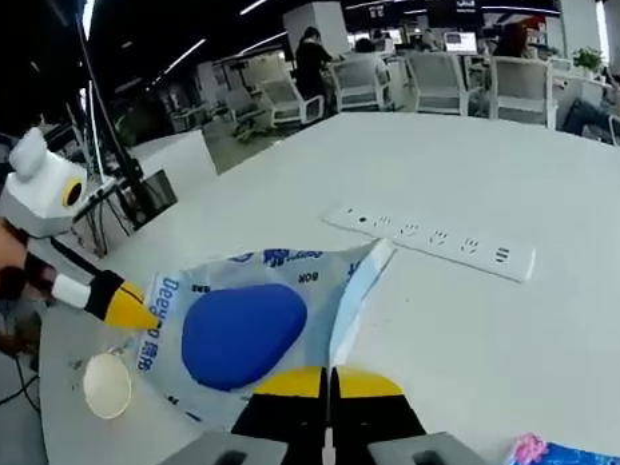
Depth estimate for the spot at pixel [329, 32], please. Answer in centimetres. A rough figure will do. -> Approximately 446 centimetres.
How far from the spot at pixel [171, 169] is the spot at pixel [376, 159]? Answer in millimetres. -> That's roughly 1713 millimetres.
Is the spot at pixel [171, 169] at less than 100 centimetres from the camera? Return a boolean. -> false
